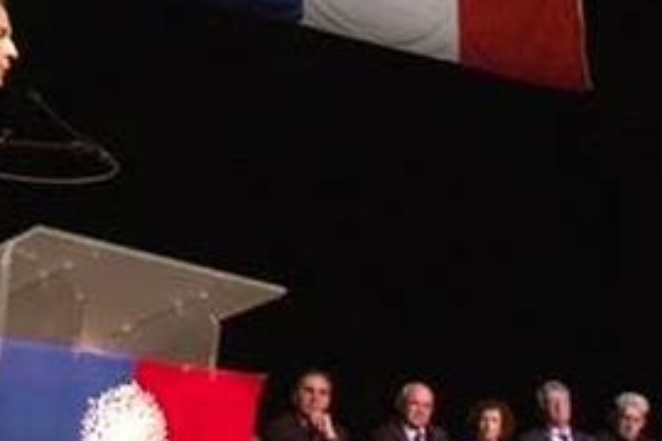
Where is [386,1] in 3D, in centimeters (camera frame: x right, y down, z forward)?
(23, -91, 539)

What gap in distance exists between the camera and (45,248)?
1793mm

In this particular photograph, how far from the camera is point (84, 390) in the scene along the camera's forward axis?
1.86m

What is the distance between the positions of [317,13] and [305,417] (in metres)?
1.70

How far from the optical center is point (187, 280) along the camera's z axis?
200 centimetres

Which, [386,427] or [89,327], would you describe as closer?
[89,327]

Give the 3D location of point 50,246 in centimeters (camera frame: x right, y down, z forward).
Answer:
(-39, 4, 179)

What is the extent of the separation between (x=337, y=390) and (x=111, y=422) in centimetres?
500

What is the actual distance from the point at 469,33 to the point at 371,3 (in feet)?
1.76

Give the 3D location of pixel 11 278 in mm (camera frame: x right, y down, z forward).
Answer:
(-447, 80, 1809)

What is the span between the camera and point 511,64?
5813 mm

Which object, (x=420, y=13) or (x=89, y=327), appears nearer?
(x=89, y=327)

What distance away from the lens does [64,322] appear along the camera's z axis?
1966mm

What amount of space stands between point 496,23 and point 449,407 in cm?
246

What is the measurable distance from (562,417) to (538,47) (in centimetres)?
179

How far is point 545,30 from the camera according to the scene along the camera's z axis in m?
5.98

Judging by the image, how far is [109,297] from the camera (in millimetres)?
1985

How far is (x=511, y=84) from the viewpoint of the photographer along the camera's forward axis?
753 centimetres

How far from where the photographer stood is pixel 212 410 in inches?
81.8

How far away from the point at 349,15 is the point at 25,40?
54.4 inches
